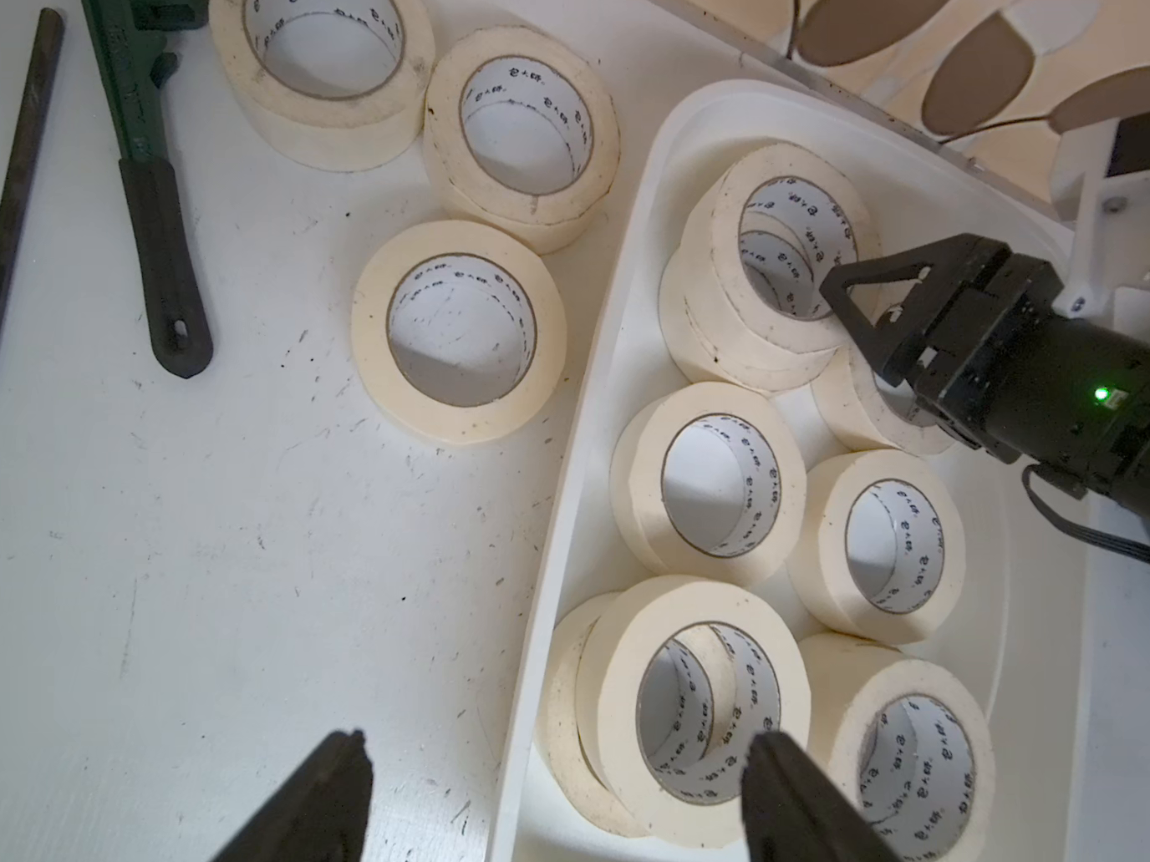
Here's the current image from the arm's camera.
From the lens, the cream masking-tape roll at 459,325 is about 33.8 cm away.
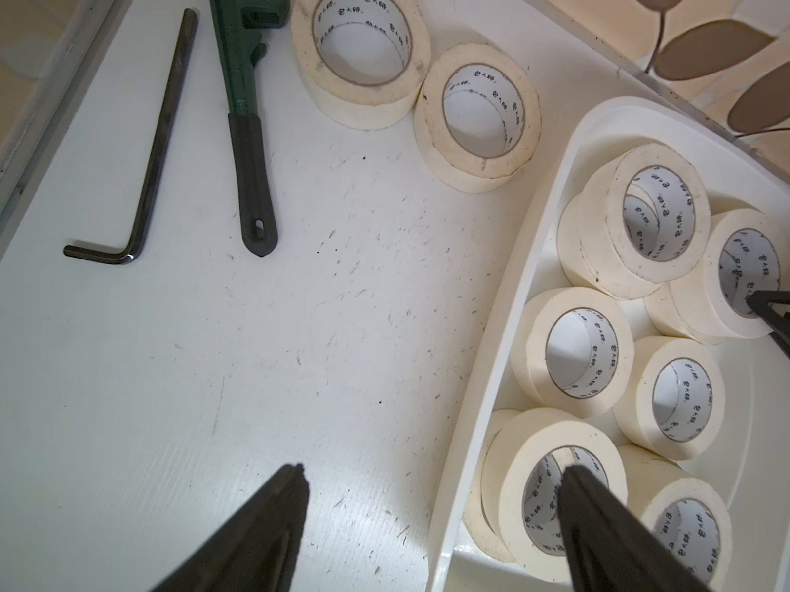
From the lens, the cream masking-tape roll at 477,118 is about 33.2 cm away.
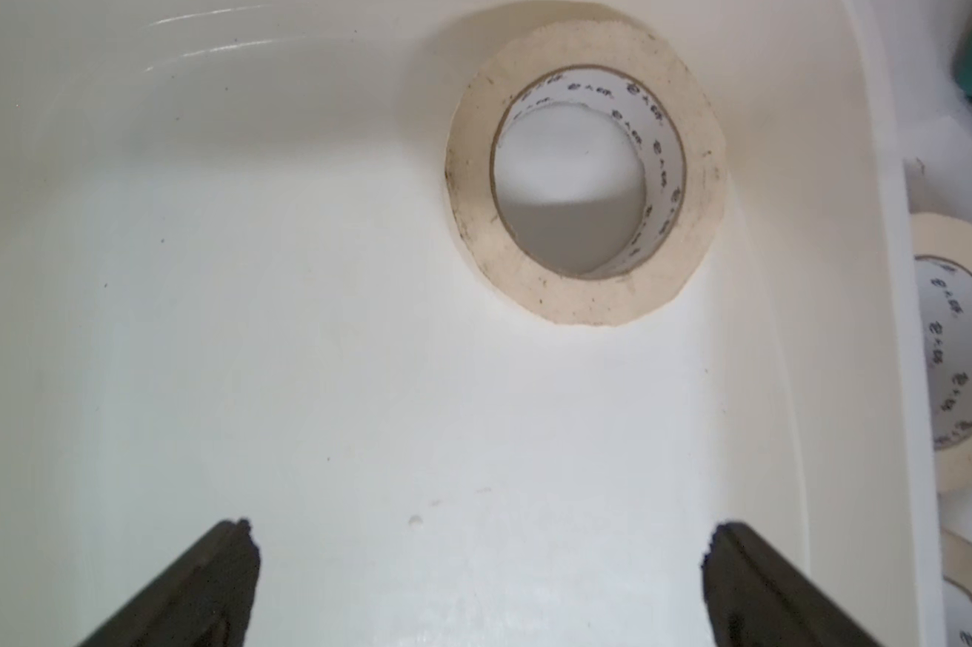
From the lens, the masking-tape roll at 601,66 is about 20.0 cm away.
